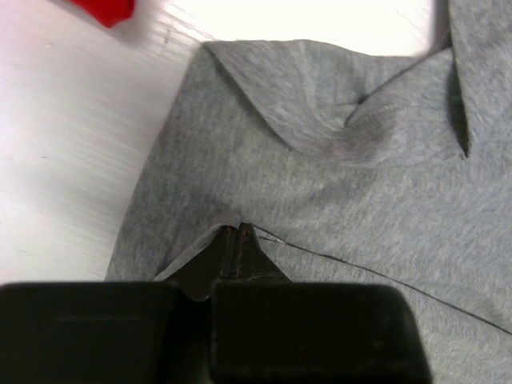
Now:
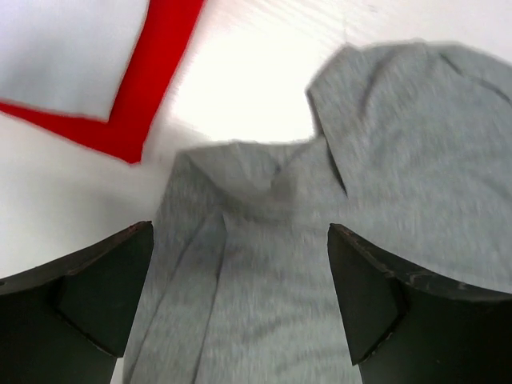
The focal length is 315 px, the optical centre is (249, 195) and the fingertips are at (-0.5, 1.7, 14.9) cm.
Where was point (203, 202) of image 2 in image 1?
[230, 136]
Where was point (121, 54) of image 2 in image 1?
out of view
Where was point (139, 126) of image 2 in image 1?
out of view
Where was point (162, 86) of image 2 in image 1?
out of view
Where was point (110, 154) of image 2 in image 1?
[80, 5]
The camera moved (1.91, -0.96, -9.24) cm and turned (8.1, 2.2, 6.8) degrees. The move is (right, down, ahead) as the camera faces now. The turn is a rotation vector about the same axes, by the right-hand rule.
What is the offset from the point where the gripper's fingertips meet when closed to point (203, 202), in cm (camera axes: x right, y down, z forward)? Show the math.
Same point in image 1: (230, 136)
Lens distortion: small
Without the rotation = (230, 136) rotated by (-8.1, -2.2, -6.8) degrees = (214, 184)
Disparity in y = 184 - 202 = -18 px
Pixels from centre = 184 - 195 = -11 px
Depth = (focal length × move down - pixels from centre × move ahead) / disparity = (315 × (-0.96) - (-11) × (-9.24)) / (-18) = (-302.4 - 101.64) / (-18) = -404.04 / (-18) = 22.4 cm
Right of the camera = (x - centre x) × depth / focal length = (203 - 249) × 22.4 / 315 = -3.3 cm
Down from the camera = (y - centre y) × depth / focal length = (202 - 195) × 22.4 / 315 = 0.5 cm
From the fingertips = (right, down, depth) - fingertips = (-3.3, 0.5, 22.4) - (-0.5, 1.7, 14.9) = (-2.8, -1.2, 7.5) cm
If I closed now, would that point be between the fingertips? no
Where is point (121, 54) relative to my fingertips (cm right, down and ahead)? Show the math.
Same point in image 1: out of view, so can't triangulate
Depth by eye ≈ 14.2 cm
Right of the camera = (x - centre x) × depth / focal length = (121 - 249) × 14.2 / 315 = -5.8 cm
Down from the camera = (y - centre y) × depth / focal length = (54 - 195) × 14.2 / 315 = -6.4 cm
From the fingertips = (right, down, depth) - fingertips = (-5.8, -6.4, 14.2) - (-0.5, 1.7, 14.9) = (-5.3, -8.1, -0.7) cm
If I closed now, would that point be between the fingertips? no
